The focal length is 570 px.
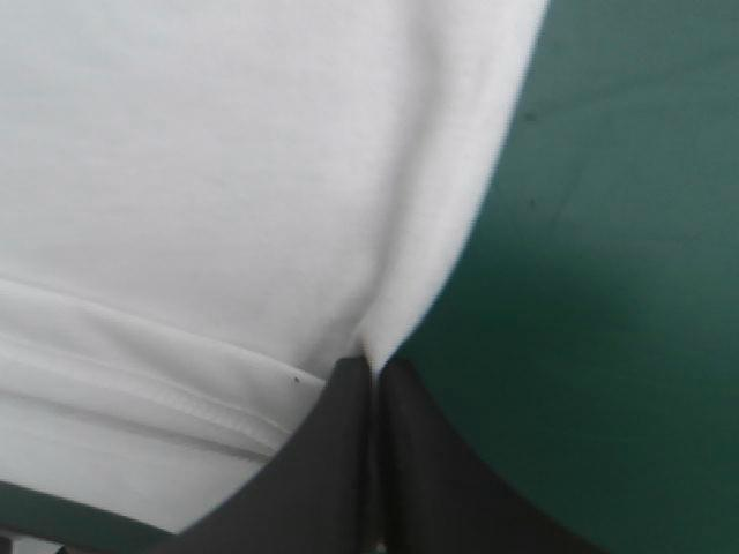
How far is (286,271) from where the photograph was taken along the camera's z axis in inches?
5.20

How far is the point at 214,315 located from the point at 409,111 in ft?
0.217

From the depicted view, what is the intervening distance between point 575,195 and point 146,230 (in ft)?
0.312

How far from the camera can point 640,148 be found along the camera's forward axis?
0.115 metres

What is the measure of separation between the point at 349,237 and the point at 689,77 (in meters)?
0.075

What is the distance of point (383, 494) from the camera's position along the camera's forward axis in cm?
10.0

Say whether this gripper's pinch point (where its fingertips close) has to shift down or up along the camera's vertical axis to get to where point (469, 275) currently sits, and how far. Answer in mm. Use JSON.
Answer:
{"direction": "up", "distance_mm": 27}

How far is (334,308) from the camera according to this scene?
13.3 cm

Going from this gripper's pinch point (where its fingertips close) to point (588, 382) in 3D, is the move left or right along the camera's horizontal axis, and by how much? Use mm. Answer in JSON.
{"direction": "right", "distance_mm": 50}

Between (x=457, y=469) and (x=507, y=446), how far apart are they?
67mm

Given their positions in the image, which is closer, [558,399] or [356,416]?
[356,416]

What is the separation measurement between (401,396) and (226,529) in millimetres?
43

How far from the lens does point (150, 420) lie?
0.145 metres

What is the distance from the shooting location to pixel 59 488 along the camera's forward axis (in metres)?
0.155

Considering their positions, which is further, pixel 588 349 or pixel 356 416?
pixel 588 349

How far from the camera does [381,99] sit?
0.119 meters

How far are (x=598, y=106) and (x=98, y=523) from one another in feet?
0.534

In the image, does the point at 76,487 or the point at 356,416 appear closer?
the point at 356,416

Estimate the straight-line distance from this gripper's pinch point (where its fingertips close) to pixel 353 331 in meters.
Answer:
0.018

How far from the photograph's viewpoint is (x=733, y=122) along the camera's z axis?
0.112 meters

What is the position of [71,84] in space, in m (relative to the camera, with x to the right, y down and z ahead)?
(-0.063, -0.035, 0.123)

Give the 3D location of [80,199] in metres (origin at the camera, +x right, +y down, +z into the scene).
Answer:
(-0.065, -0.012, 0.131)

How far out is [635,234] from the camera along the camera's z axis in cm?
12.1

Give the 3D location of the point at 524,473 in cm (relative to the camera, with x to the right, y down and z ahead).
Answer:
(3.9, 5.5, 14.2)

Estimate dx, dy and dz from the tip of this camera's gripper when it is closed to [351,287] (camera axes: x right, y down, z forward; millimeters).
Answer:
(-5, -24, 9)
